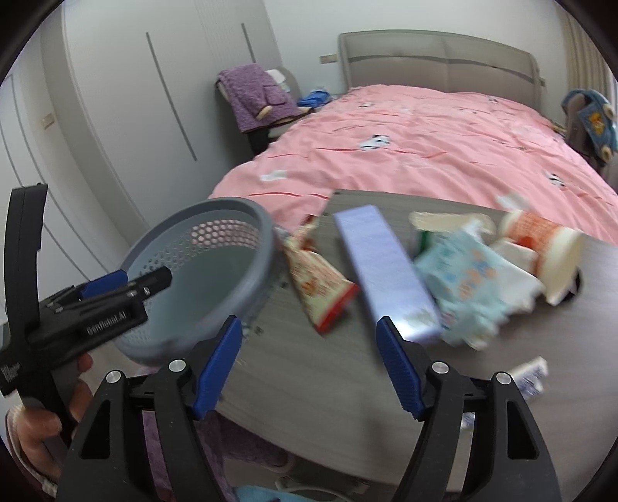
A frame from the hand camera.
Tell me the distance from the viewpoint to the lilac box at pixel column 384, row 270. Give it in inches.
about 7.1 inches
Tell me the distance from the viewpoint to the small carton at pixel column 433, row 224. Give it in inches.
about 7.8 inches
Tell me the distance from the viewpoint to the pale blue wipes pack at pixel column 471, row 286. Give it in inches.
about 4.8 inches
Tell me the distance from the viewpoint to the spot at column 150, row 185. Give it in inches.
about 40.6 inches
Tell me the distance from the viewpoint to the grey table at pixel column 309, row 371. Give it in inches.
about 6.7 inches
Tell me the distance from the viewpoint to the red-and-cream snack wrapper at pixel column 315, row 282. Give it in inches.
about 7.8 inches
